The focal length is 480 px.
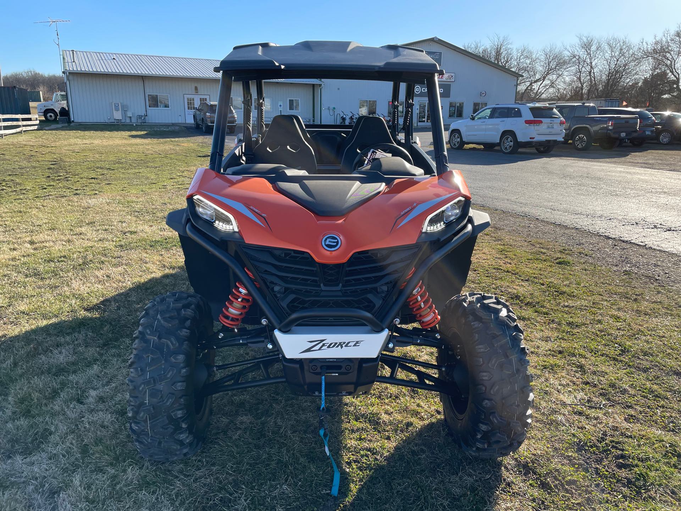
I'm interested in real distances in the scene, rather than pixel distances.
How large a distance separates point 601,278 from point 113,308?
5.25 m

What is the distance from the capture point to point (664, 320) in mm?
4484

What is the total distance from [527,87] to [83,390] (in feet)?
263

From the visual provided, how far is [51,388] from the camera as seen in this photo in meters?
3.30

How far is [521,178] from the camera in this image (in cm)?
1268

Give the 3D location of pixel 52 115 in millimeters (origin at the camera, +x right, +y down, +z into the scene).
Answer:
(-21620, -10471, 36344)

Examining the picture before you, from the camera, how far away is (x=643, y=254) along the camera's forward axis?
6395 mm

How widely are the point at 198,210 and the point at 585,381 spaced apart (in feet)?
9.68

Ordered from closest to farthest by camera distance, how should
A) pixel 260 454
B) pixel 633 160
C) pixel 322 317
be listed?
1. pixel 322 317
2. pixel 260 454
3. pixel 633 160

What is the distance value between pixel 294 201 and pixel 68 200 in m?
8.41

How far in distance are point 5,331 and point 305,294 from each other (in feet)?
10.4

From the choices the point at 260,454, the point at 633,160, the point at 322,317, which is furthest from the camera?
the point at 633,160

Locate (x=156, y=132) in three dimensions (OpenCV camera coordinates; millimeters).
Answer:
(-10416, -6941, 27438)

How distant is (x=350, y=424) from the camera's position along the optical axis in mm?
3078

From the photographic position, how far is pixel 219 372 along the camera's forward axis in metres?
3.92

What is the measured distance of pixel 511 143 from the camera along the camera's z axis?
17938mm

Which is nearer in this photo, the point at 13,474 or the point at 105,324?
the point at 13,474

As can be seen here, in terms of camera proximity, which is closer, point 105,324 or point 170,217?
point 170,217

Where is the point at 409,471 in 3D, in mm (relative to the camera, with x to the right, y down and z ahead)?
(382, 1188, 2666)

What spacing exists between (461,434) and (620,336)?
2.30 m

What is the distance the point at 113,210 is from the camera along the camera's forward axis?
843cm

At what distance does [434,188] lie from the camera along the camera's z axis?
2.65m
